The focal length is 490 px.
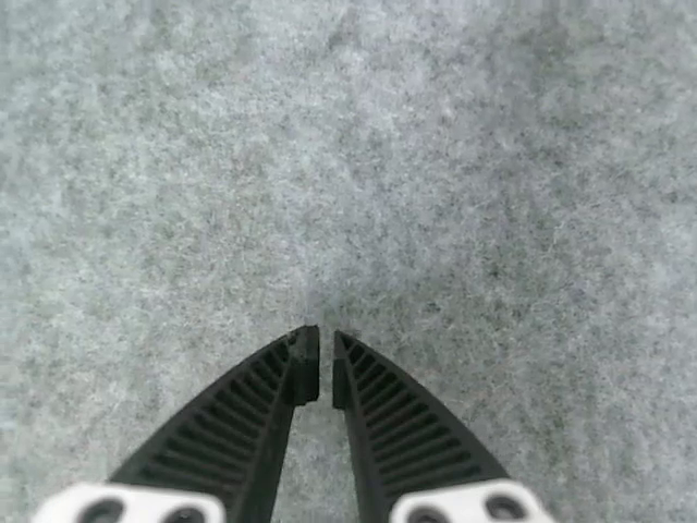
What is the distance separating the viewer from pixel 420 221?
5.59 inches

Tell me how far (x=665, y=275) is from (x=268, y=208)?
0.12 meters

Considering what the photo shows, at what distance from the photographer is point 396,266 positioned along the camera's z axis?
14.1 centimetres

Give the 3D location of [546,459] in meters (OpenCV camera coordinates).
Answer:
(0.052, 0.055, 0.136)

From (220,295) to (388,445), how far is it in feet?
0.23

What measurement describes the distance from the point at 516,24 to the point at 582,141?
1.58 inches

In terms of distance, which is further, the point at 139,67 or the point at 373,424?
the point at 139,67

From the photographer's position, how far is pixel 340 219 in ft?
0.46

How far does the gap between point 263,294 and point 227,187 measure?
0.03 metres

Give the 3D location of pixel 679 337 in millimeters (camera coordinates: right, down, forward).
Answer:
(91, 22, 141)

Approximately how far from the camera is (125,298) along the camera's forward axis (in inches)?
5.41

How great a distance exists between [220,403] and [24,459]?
0.250 feet

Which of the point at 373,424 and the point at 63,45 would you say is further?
the point at 63,45

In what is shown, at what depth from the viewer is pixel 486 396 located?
138 millimetres

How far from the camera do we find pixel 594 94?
5.79 inches

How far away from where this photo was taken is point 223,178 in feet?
0.46

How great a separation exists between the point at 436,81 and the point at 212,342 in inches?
3.92

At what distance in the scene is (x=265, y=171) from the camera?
0.14 metres

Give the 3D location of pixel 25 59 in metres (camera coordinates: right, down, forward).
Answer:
(-0.097, -0.059, 0.142)

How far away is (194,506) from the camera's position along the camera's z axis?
7.1 cm
